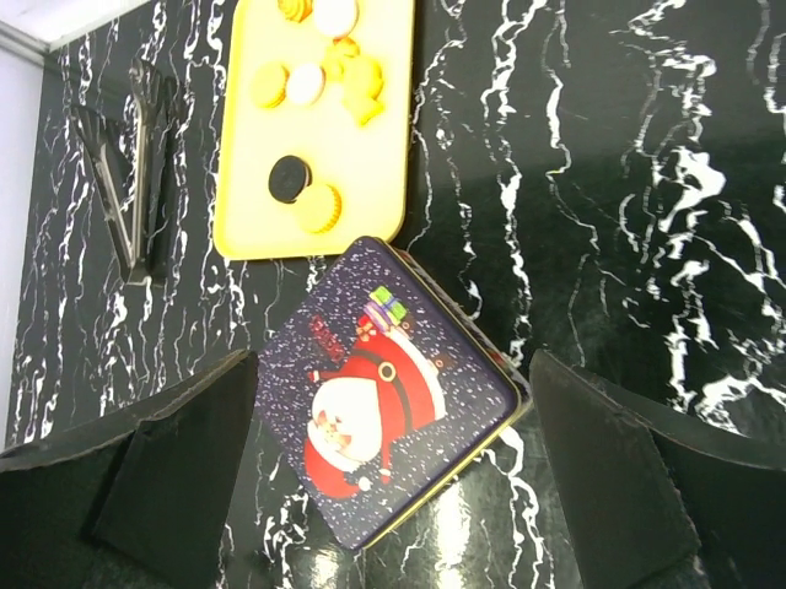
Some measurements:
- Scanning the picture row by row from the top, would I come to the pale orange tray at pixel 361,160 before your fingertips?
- yep
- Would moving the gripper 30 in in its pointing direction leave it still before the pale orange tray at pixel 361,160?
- nope
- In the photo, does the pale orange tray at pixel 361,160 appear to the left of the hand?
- yep
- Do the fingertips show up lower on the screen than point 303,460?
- nope
